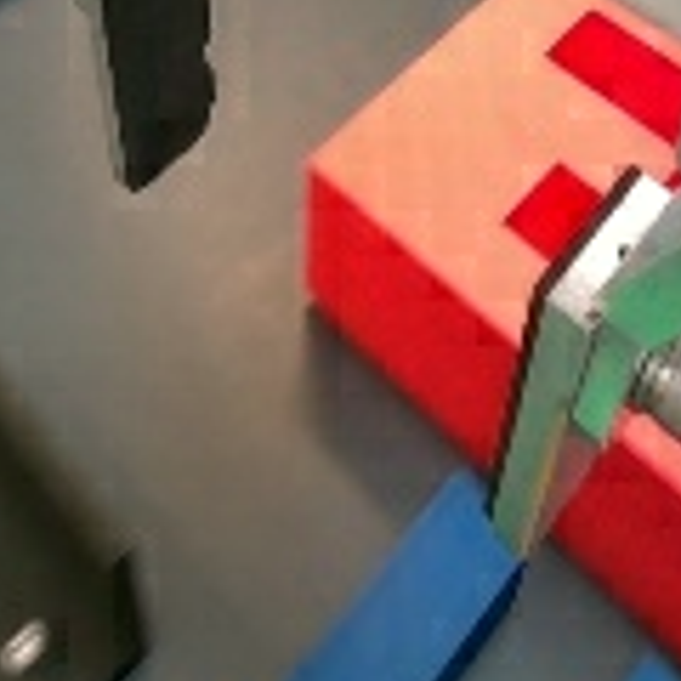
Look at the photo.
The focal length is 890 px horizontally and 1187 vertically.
Please estimate how far the spot at (678, 530) lies from the spot at (292, 524). Measure in centimeters.
approx. 12.3cm
Distance between the spot at (122, 649) and the spot at (42, 258) please
Measure in centimeters.
approx. 14.5cm
between the spot at (42, 258) and the spot at (122, 649) which is further from camera
the spot at (42, 258)
how far away is the spot at (212, 428) from the camera in this shot
Measure in centimeters.
approx. 32.4cm
Where along the depth axis is the spot at (337, 553), counting from the camera? Measure in centimeters.
approx. 30.1cm
What's the 3D distance the spot at (212, 428) to the spot at (184, 65)? Measure in centimeters.
approx. 15.8cm
Tell me which of the spot at (678, 530) and the spot at (184, 65) is more distant from the lens.
the spot at (678, 530)
Given 20cm, is the spot at (292, 524) nearer the camera than that?
no
